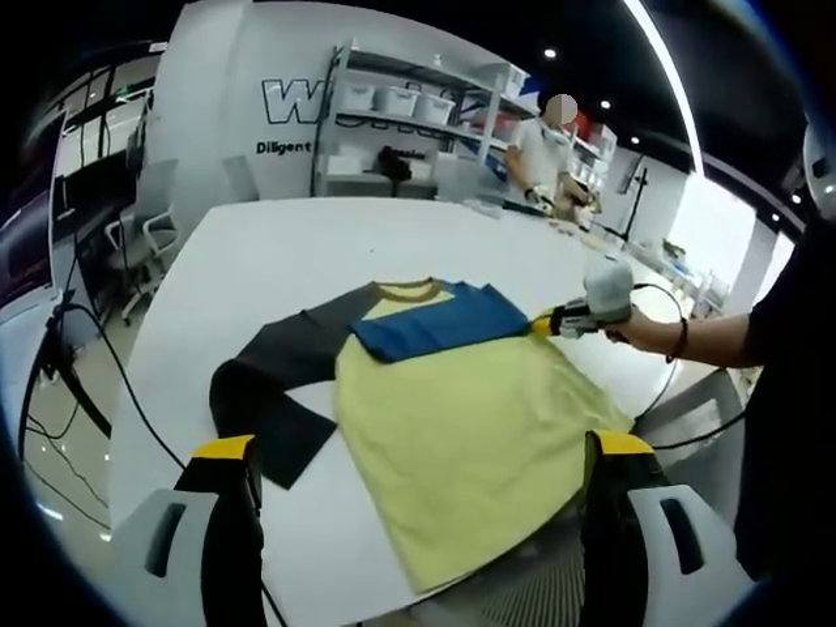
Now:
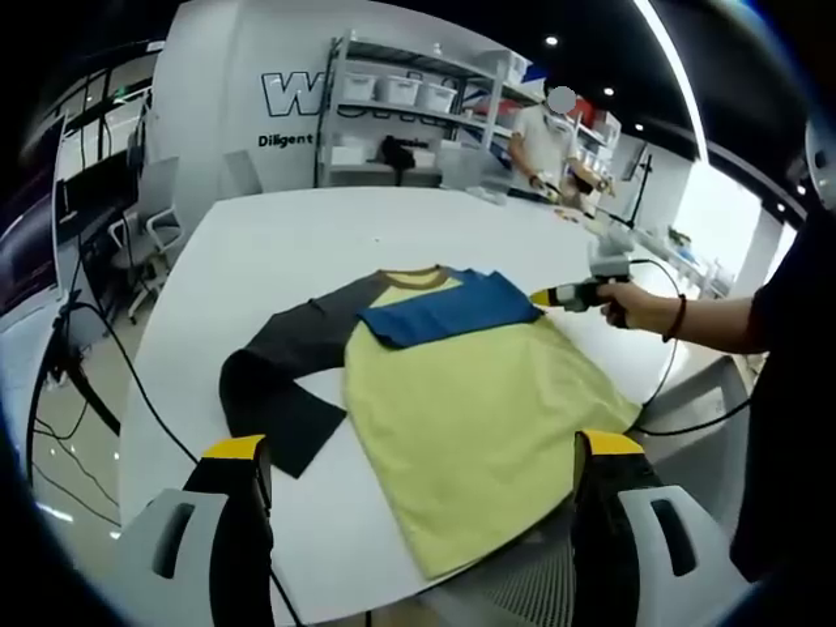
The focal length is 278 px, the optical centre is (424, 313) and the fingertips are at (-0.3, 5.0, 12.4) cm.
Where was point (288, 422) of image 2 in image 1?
[279, 433]
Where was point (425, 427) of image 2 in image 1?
[416, 441]
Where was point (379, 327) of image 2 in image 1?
[370, 340]
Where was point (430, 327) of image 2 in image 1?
[422, 340]
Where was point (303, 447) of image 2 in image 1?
[294, 458]
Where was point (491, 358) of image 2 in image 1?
[484, 372]
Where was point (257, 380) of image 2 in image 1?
[248, 391]
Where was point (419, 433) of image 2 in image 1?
[411, 446]
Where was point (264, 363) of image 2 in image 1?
[255, 374]
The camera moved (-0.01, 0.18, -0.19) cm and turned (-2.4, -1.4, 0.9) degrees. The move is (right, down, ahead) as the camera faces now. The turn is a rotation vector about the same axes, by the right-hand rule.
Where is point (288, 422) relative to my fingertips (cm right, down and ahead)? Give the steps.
Match in image 1: (279, 433)
Lens distortion: too large to triangulate
Depth by eye ~ 23.6 cm
Right of the camera ~ -13.4 cm
Down from the camera ~ 10.8 cm
Offset = (right, down, depth) - fingertips = (-13.4, 10.8, 23.6) - (-0.3, 5.0, 12.4) = (-13.1, 5.8, 11.2) cm
Between the fingers? no
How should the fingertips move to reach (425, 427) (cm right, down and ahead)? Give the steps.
Match in image 1: (416, 441)
Lens distortion: small
Without the rotation = (416, 441) rotated by (2.4, 1.4, -0.9) degrees = (425, 427)
Disparity in x = 425 - 425 = 0 px, too small to triangulate
Depth by eye ~ 26.3 cm
Right of the camera ~ 0.1 cm
Down from the camera ~ 11.5 cm
Offset = (right, down, depth) - fingertips = (0.1, 11.5, 26.3) - (-0.3, 5.0, 12.4) = (0.4, 6.5, 13.9) cm
Between the fingers? no
